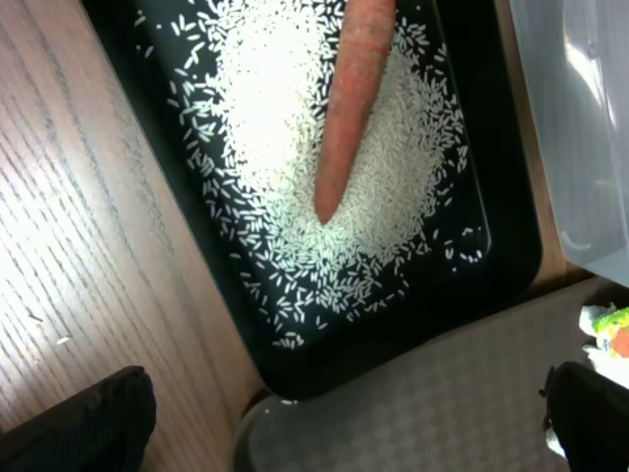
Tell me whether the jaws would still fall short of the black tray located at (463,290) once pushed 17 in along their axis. Nope
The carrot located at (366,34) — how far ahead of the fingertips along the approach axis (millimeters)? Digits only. 167
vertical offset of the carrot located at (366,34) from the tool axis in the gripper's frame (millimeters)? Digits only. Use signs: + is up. 70
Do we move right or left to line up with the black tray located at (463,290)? right
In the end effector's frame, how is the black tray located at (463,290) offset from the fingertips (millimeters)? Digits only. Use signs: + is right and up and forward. (80, -91, 178)
